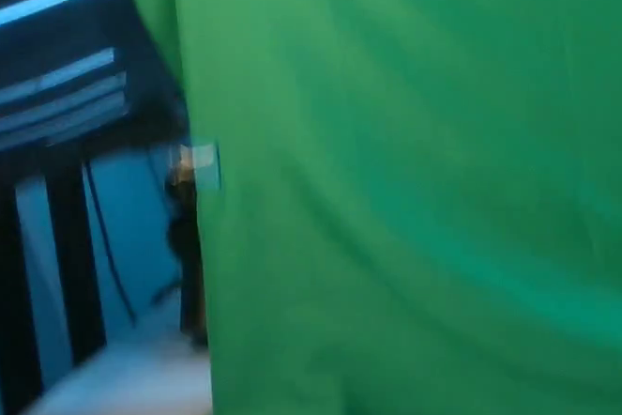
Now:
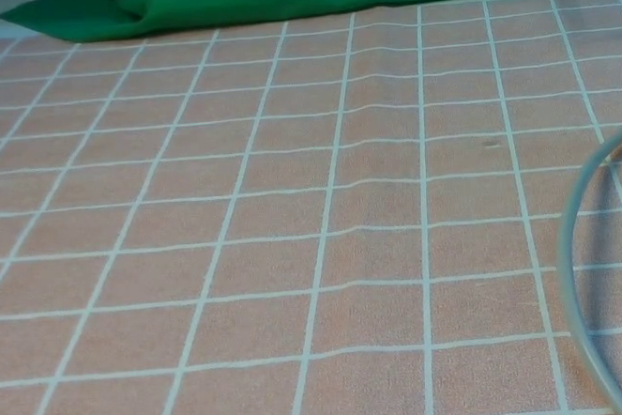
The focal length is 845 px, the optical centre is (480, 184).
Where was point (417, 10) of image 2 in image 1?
out of view
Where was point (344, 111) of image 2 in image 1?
out of view
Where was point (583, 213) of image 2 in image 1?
out of view
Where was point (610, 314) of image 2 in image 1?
out of view
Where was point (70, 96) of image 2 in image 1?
out of view
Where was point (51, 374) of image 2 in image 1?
out of view
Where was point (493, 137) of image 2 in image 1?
out of view
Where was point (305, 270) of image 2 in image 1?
out of view
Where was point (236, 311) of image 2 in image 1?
out of view
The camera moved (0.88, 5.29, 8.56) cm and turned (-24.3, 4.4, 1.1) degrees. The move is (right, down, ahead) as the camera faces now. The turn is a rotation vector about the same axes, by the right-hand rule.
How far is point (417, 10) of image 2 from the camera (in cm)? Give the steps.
Match in image 1: out of view, so can't triangulate
Depth: about 60.9 cm
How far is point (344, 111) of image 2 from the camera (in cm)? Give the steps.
Match in image 1: out of view, so can't triangulate
Depth: about 49.3 cm
